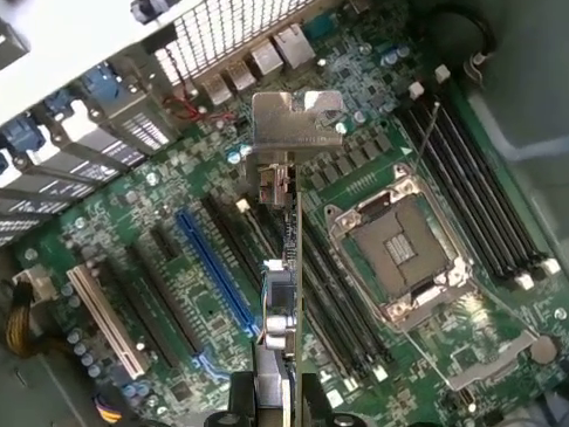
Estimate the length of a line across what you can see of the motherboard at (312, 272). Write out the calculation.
True size ≈ 30.4 cm
Edges: (119, 387), (500, 162)
Apparent size = √((500 - 119)² + (387 - 162)²) = 442 px
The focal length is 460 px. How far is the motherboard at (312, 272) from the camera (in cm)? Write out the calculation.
Distance from the camera = focal length × true size / apparent size = 460 × 30.4 / 442 = 31.6 cm
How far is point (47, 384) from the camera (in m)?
0.286
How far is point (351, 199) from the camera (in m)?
0.315
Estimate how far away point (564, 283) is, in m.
0.317
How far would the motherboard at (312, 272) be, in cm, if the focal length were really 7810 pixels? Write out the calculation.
Distance from the camera = focal length × true size / apparent size = 7810 × 30.4 / 442 = 537.2 cm
